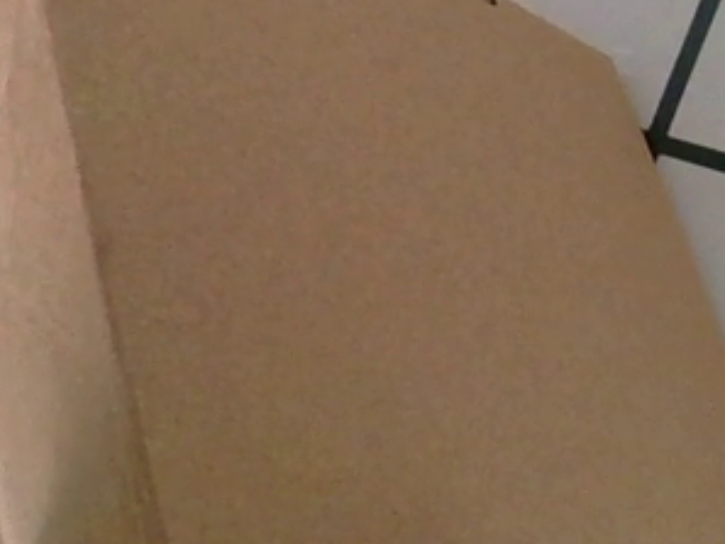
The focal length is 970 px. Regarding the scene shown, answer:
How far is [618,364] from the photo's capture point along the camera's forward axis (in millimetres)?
147

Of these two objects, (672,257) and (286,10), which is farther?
(672,257)

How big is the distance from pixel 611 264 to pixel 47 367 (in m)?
0.106

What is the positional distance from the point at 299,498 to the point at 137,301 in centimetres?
2.1

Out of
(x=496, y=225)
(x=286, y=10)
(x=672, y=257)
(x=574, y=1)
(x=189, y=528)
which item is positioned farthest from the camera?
(x=574, y=1)

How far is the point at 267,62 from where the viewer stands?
10.1 cm

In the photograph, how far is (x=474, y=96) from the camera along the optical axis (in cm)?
14.2

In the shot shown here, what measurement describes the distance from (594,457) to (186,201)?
70 millimetres

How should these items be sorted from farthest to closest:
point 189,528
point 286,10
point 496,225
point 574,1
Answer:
point 574,1 > point 496,225 > point 286,10 > point 189,528

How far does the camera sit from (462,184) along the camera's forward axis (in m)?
0.127

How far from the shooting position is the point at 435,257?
11.5 cm

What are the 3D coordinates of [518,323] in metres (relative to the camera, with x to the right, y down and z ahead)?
(0.020, 0.006, 0.125)

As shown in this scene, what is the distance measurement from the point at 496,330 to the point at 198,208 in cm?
4.9

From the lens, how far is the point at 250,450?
0.257ft

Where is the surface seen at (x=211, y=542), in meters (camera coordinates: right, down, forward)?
(-0.011, 0.020, 0.072)

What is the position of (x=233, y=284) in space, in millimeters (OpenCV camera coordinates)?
(-11, 1, 84)

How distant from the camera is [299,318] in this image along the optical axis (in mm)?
89

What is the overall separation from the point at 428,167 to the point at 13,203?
0.055 m

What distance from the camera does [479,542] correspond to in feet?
0.323

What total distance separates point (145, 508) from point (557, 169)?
0.105 m

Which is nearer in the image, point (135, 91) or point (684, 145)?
point (135, 91)

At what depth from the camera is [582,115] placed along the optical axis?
178 mm

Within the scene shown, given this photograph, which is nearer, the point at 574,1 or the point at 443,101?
the point at 443,101
